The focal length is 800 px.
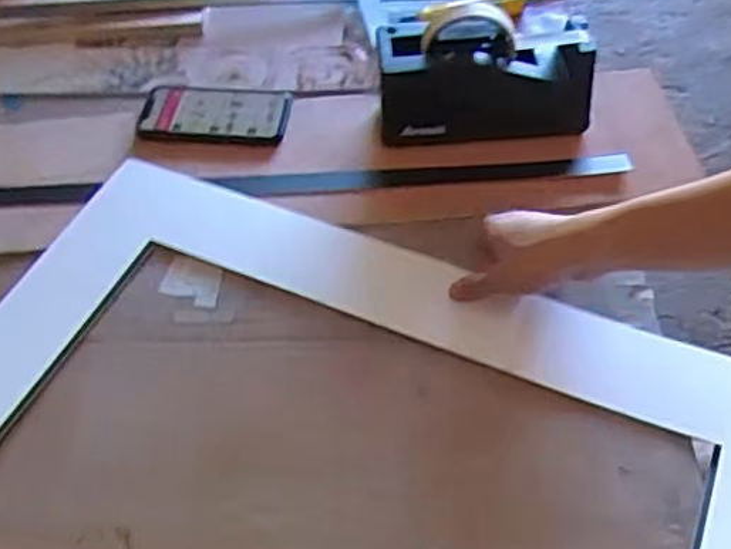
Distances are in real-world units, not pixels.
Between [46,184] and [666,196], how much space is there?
22.67 inches

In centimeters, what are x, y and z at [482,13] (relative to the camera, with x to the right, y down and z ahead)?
(10.5, -23.4, 72.3)

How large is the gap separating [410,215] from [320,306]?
0.417 ft

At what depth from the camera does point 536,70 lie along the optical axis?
0.745m

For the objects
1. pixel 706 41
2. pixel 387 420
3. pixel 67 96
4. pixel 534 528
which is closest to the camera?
pixel 534 528

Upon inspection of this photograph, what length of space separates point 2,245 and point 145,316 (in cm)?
17.6

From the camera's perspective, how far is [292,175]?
76.3 centimetres

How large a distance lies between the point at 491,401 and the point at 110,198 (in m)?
0.395

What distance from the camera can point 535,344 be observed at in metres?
0.634

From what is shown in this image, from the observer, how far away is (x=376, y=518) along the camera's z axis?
56.6 cm

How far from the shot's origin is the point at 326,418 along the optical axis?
0.620m

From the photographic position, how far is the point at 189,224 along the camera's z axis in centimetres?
73.8

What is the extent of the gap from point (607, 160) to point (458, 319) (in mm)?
232

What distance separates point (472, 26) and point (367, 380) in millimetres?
335

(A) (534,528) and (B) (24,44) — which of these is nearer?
(A) (534,528)

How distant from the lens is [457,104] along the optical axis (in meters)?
0.755

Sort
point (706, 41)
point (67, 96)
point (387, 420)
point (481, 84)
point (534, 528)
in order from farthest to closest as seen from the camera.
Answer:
point (706, 41) → point (67, 96) → point (481, 84) → point (387, 420) → point (534, 528)

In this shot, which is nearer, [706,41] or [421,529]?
[421,529]

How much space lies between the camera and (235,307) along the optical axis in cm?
67.7

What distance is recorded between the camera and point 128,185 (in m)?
0.757

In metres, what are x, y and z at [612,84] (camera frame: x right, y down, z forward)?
(0.250, -0.193, 0.819)

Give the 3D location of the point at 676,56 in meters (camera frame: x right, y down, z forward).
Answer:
(0.805, -0.565, 2.096)

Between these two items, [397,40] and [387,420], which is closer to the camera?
[387,420]
